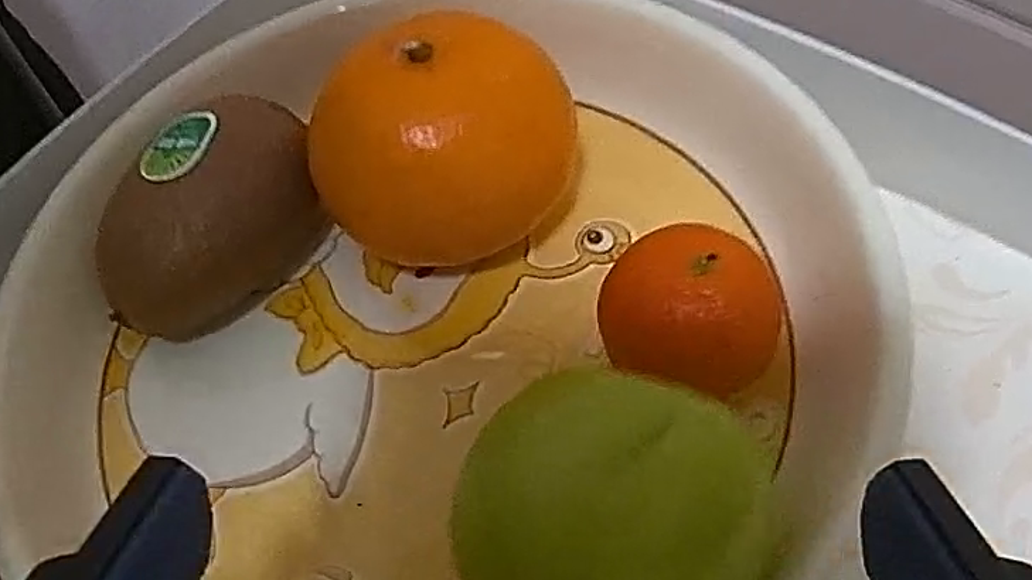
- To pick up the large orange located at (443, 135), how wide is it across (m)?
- 0.058m.
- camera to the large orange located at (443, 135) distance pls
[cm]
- 17.3cm.
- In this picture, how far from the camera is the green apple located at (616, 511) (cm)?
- 11.6cm.
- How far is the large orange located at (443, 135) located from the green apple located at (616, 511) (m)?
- 0.087m.
